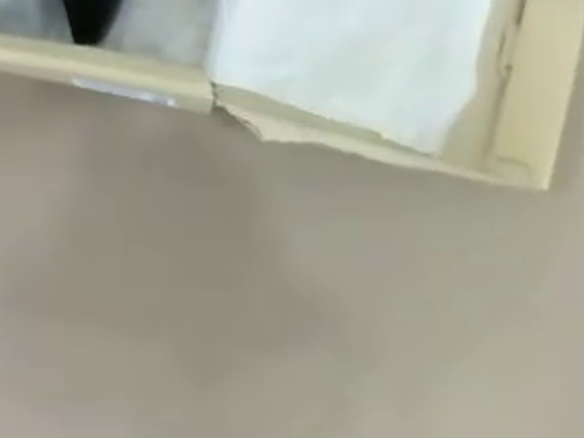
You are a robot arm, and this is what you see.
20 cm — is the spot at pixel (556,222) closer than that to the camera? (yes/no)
no
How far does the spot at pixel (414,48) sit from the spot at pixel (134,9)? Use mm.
around 149 mm
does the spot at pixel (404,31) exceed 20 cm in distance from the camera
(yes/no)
yes
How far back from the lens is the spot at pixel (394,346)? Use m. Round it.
around 0.47 m
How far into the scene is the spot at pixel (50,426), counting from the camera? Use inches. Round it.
around 18 in
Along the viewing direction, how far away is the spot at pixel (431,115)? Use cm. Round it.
around 41 cm
